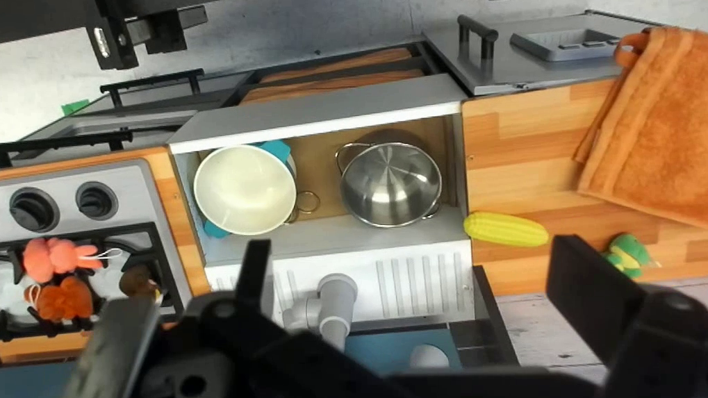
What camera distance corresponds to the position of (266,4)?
1.044 meters

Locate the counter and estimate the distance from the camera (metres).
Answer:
[519, 135], 0.546 metres

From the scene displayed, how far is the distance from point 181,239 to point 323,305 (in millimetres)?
189

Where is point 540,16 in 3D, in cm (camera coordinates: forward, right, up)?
(104.3, 37.2, 36.5)

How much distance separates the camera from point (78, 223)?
58.7 centimetres

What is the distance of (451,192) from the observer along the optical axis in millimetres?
666

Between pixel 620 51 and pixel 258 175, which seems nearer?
pixel 620 51

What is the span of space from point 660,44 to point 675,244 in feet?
0.764

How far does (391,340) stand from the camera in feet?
1.954

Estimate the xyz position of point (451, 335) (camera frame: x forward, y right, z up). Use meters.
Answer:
(0.629, 0.119, -0.166)

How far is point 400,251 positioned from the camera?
0.614 m

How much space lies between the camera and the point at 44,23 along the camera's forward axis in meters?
0.369

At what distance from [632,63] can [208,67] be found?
84.6 centimetres

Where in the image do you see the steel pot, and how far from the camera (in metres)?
(392,184), 0.649 metres

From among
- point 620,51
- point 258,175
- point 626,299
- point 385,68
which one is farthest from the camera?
point 385,68

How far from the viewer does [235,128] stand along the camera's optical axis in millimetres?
588

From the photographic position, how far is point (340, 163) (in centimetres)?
65.5

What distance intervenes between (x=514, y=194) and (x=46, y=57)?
1007 millimetres

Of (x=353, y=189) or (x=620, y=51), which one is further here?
(x=353, y=189)
